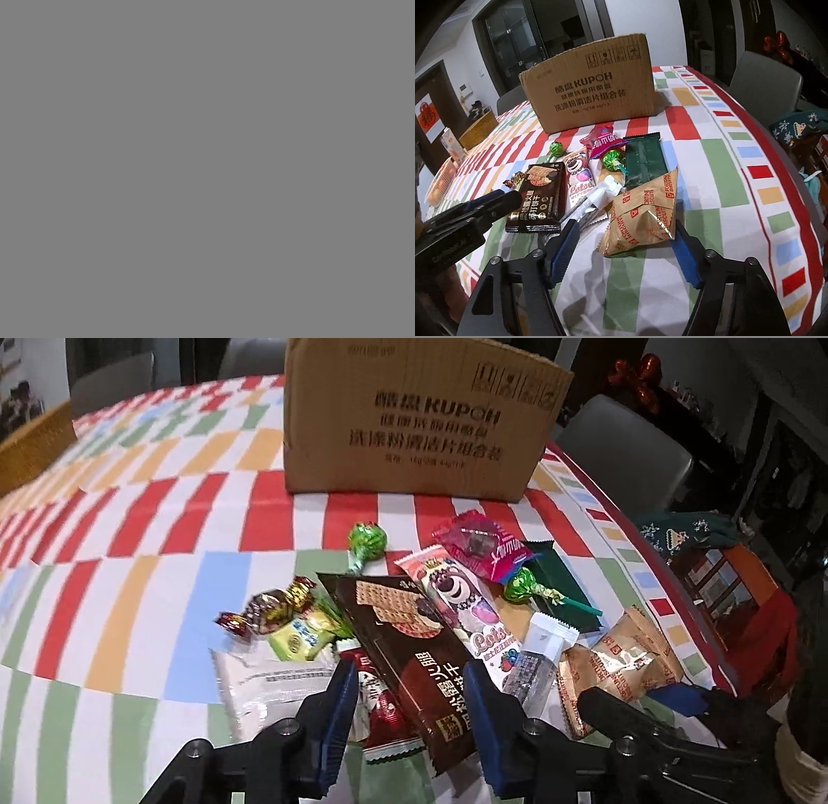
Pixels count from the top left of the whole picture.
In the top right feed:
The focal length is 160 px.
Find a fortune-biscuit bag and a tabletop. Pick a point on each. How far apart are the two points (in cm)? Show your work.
Fortune-biscuit bag: pixel (642, 215), depth ≈ 10.5 cm
Tabletop: pixel (719, 165), depth ≈ 17.1 cm
Difference in the image plane ≈ 11.4 cm
Depth difference = 17.1 - 10.5 = 6.6 cm
Total distance = √(difference in the image plane² + depth difference²) = √(11.4² + 6.6²) = 13.2 cm
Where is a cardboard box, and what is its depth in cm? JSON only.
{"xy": [593, 90], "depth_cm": 23.3}
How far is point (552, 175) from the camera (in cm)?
19.1
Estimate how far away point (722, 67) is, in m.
2.069
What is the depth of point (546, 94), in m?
0.234
